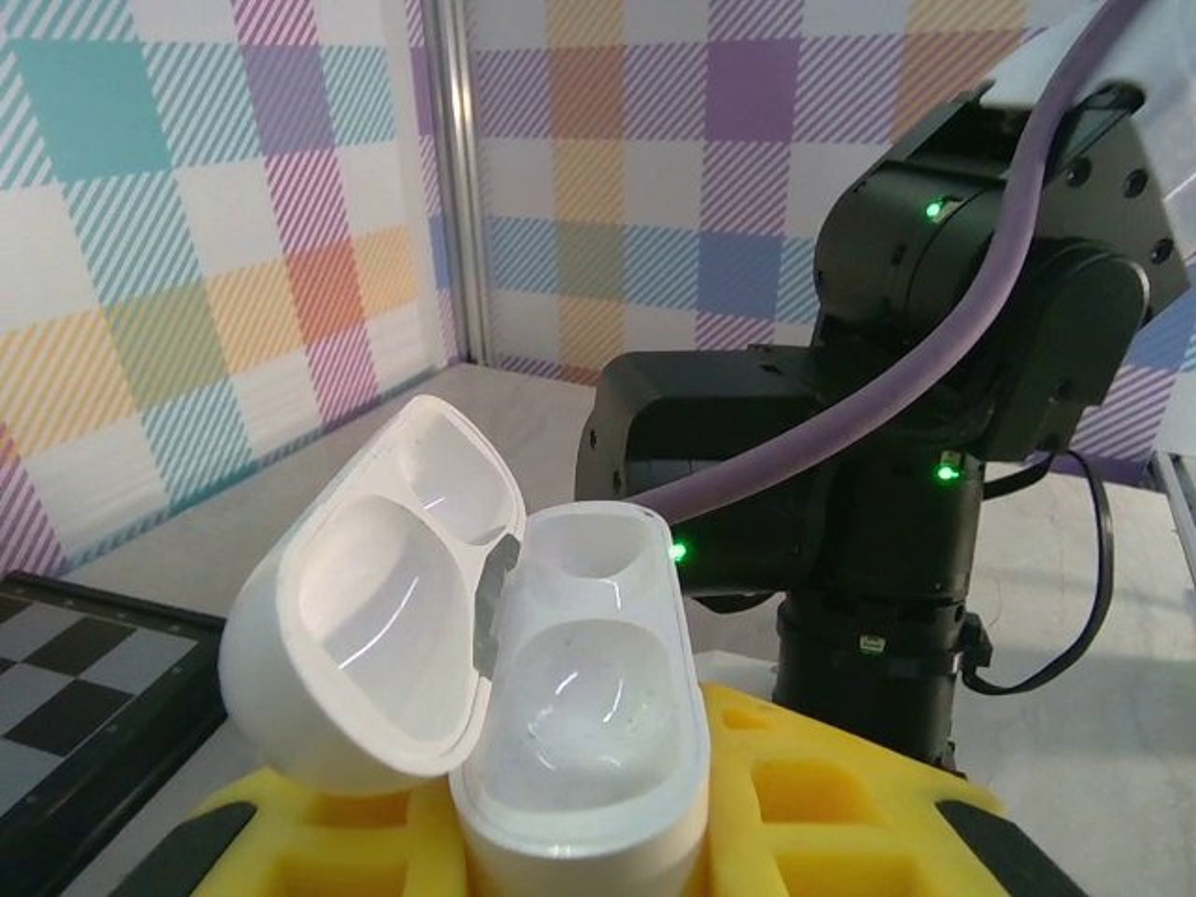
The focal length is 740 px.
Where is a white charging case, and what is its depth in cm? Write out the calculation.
Pixel: (393, 658)
Opposite edges: (276, 546), (707, 775)
Apparent size = √((707 − 276)² + (775 − 546)²) = 488 px
Real size ≈ 3.8 cm
Depth = focal length × real size ÷ apparent size = 740 × 3.8 ÷ 488 = 5.8 cm
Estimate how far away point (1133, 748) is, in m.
0.369
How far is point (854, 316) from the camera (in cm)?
22.0
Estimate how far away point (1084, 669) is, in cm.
41.9
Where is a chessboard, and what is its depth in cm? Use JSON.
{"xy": [109, 690], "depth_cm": 36.5}
